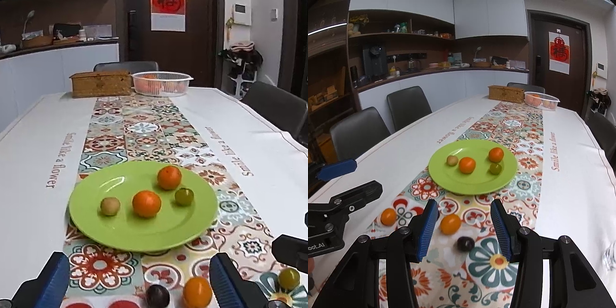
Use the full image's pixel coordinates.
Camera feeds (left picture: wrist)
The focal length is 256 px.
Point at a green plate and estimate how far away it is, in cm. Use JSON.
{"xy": [97, 237], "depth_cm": 31.1}
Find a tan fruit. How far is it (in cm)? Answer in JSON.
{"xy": [109, 207], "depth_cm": 35.3}
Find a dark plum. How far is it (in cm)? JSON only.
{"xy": [157, 296], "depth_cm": 23.7}
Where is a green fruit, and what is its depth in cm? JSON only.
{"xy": [289, 277], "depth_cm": 24.3}
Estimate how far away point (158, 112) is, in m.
0.815
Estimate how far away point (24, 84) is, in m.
1.797
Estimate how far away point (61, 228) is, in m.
0.354
